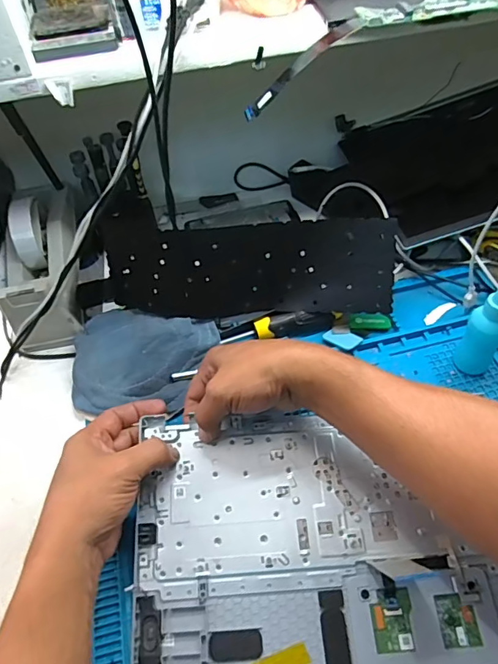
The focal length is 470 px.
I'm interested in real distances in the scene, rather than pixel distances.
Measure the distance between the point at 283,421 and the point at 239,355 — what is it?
9.0 cm

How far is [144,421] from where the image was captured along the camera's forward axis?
432 mm

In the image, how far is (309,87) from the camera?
64.0cm

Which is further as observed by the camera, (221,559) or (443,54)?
(443,54)

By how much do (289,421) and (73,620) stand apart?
225mm

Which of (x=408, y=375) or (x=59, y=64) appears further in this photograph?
(x=408, y=375)

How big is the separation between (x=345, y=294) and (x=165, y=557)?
31.4cm

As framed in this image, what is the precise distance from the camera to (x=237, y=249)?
50.3cm

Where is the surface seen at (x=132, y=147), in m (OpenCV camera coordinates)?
(-0.104, -0.164, 0.416)

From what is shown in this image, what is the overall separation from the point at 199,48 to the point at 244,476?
37.3cm

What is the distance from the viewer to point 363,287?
50.7 centimetres

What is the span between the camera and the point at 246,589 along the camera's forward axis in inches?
14.63

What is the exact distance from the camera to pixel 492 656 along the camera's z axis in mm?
344

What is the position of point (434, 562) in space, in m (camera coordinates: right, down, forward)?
(0.148, 0.185, 0.375)

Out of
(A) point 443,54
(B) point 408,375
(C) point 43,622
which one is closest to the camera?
(C) point 43,622

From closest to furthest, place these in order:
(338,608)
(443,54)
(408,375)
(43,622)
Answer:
(43,622) → (338,608) → (408,375) → (443,54)

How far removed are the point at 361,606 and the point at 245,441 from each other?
158 mm

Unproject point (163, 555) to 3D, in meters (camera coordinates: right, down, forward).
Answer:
(-0.070, 0.183, 0.383)

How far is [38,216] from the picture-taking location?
546 mm

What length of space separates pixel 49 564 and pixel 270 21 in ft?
1.565

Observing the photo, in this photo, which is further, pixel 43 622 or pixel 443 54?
pixel 443 54

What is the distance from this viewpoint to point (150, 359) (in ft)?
1.653

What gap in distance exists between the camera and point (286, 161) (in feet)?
2.246
